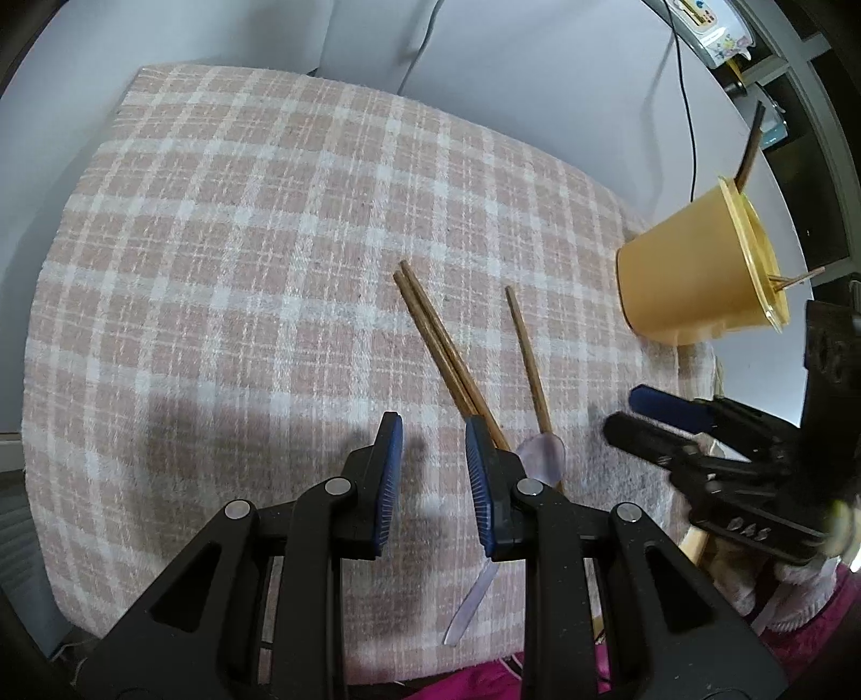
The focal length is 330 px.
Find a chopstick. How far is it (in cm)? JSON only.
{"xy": [542, 414], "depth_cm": 19.6}
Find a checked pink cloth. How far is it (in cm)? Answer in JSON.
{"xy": [225, 336], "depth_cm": 13.8}
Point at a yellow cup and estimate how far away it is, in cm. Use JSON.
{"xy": [694, 280], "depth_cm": 18.1}
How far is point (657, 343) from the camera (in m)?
0.269
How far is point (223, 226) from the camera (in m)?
0.145
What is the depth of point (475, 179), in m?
0.216
